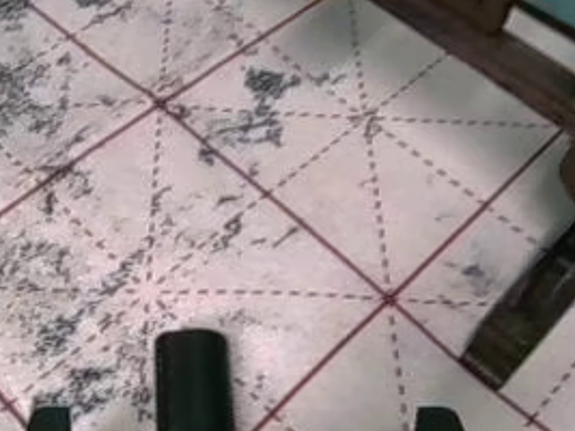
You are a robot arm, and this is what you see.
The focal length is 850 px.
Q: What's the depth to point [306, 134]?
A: I'd estimate 284 millimeters.
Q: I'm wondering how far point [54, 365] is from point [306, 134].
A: About 112 millimeters, straight-line.
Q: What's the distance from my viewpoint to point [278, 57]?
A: The camera is 303 millimeters from point [278, 57].
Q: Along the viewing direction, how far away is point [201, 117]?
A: It's 282 millimeters away.
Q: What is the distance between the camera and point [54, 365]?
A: Roughly 229 millimeters from the viewpoint.
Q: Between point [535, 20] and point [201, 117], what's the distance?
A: Straight line: 134 millimeters.
